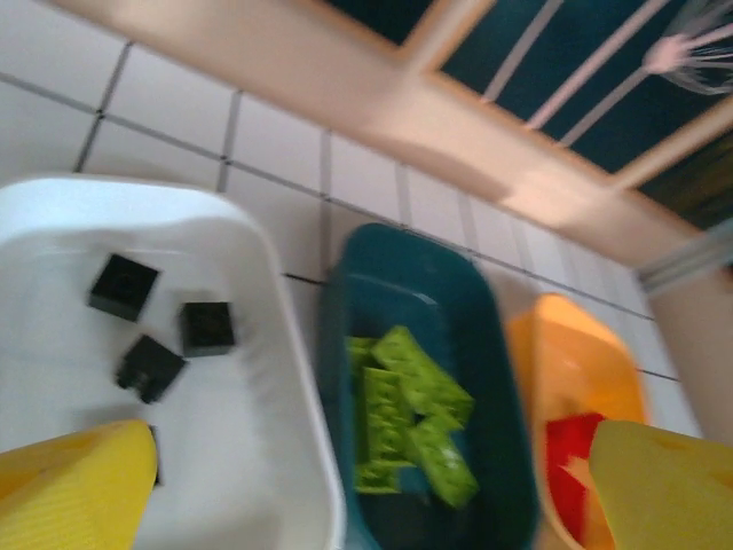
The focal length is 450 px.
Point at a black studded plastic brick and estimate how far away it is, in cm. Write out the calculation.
Position in the image: (120, 291)
Edges: (110, 313), (134, 261)
Apparent size = √((134 - 110)² + (313 - 261)²) = 57 px
True size ≈ 3.4 cm
Depth = focal length · true size / apparent size = 450 · 3.4 / 57 = 26.8 cm
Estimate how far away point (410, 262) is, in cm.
40.6
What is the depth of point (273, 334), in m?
0.290
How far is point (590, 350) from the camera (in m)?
0.509
